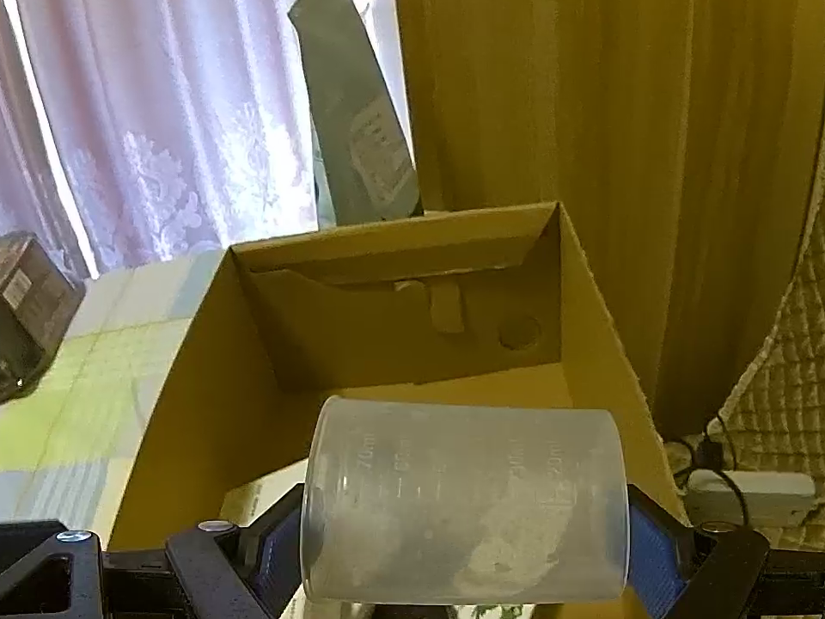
**Question:** Estimate the physical length of the translucent measuring cup from the picture. Reply in plain English.
**Answer:** Measured along its longest side, the translucent measuring cup is about 6.3 cm.

**Question:** How far is the box at (594, 306) away from the dark lidded container at (5, 319)? Reply in plain English.
**Answer:** Going straight from the box to the dark lidded container covers 50.5 cm.

